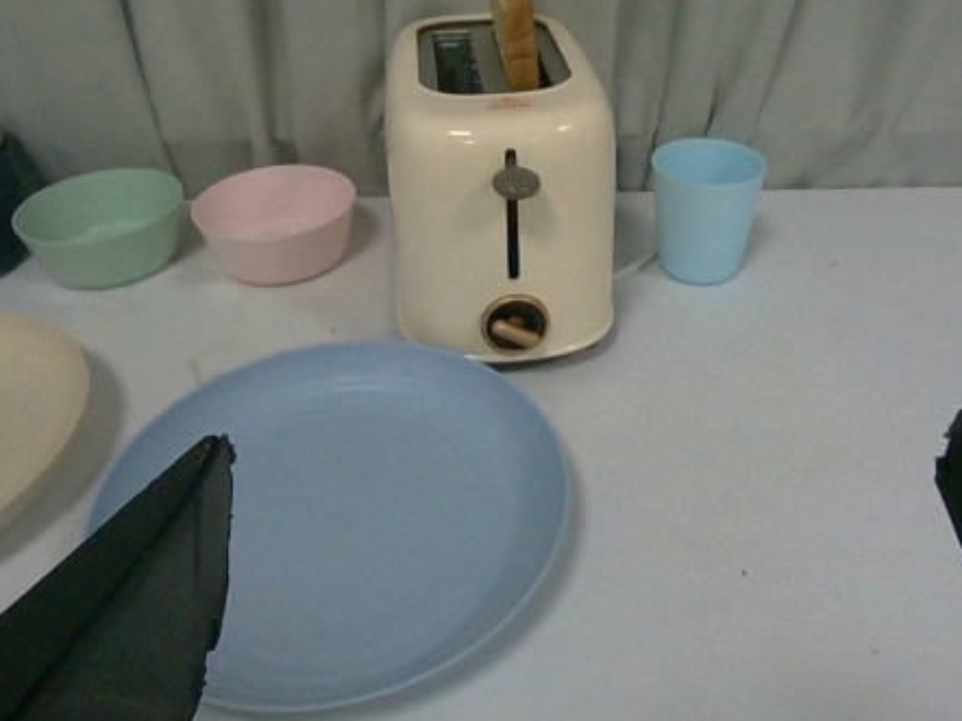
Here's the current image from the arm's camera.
Question: Given the gripper's current pointing direction, how far ahead of the fingertips is the blue plate @ (353,508)? I need it in metres.
Answer: ~0.232 metres.

Question: what in-plane offset gets the end effector aligned with the blue plate @ (353,508) in the wrist cam view
I need it in metres.
Answer: 0.073 metres left; 0.259 metres down.

